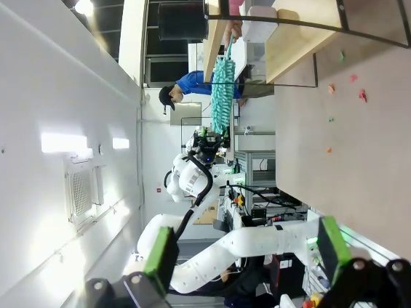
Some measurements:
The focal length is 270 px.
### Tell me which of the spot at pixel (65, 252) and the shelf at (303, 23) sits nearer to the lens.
the shelf at (303, 23)

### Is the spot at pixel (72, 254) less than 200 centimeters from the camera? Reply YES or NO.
NO

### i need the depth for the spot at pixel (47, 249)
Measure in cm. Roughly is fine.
about 222 centimeters

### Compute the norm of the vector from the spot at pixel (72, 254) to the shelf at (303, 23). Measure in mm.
about 3288 millimeters

